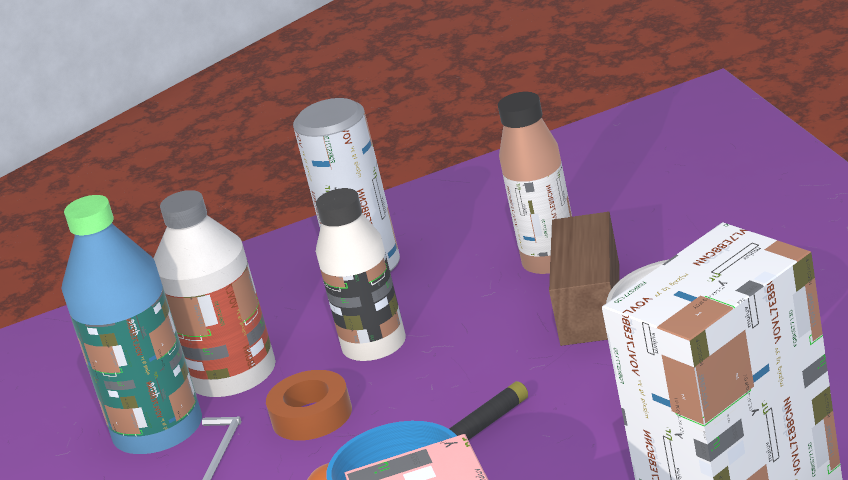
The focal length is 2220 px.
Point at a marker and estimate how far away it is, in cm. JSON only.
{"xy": [491, 410], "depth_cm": 146.3}
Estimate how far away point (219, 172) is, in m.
3.767
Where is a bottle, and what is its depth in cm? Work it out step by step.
Position in the image: (127, 334)
Edge pixels: (83, 197), (164, 449)
Size in pixels = √((164 - 83)² + (449 - 197)²) = 265 px
True size ≈ 18.6 cm
Distance = focal length · true size / size in pixels = 2220 · 18.6 / 265 = 155.8 cm
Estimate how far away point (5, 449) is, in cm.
156.4
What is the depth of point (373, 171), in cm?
162.6
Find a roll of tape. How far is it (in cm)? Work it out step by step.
Position in the image: (311, 416)
Edge pixels: (270, 416), (348, 393)
Size in pixels = √((348 - 270)² + (416 - 393)²) = 81 px
True size ≈ 5.5 cm
Distance = focal length · true size / size in pixels = 2220 · 5.5 / 81 = 150.7 cm
